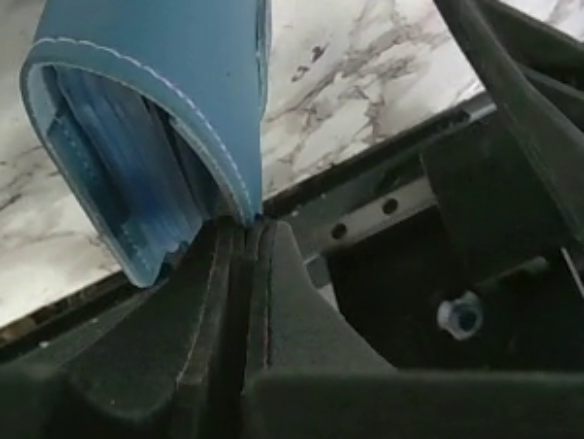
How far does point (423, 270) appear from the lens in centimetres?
24.7

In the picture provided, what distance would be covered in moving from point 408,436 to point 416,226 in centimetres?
22.1

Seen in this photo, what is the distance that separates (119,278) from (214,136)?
0.23 m

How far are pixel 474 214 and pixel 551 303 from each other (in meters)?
0.03

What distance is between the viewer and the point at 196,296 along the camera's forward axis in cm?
10.3

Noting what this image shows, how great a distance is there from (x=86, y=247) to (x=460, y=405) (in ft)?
0.88

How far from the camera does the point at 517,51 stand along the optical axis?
0.677 ft

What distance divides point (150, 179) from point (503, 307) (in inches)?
4.96

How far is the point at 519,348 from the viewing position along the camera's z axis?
0.22 m

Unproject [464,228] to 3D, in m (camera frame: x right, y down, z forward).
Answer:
(0.052, 0.002, 0.230)

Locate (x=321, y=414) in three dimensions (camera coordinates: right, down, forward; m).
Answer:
(0.001, 0.008, 0.033)

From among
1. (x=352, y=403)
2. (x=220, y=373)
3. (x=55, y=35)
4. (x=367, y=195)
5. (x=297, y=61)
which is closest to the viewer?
(x=352, y=403)

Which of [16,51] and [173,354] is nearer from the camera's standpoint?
[173,354]

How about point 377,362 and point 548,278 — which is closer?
point 377,362

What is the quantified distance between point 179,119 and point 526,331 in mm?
148

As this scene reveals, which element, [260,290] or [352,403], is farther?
[260,290]

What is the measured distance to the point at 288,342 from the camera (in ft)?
0.29

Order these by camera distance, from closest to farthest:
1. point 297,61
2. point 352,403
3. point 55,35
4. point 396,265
point 352,403
point 55,35
point 396,265
point 297,61

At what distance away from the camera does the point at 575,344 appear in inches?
8.54

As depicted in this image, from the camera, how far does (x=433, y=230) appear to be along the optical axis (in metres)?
0.25

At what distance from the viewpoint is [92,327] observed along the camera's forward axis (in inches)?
13.54

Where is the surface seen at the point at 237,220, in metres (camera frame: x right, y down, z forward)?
(-0.010, 0.000, 0.135)

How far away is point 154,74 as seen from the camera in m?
0.11
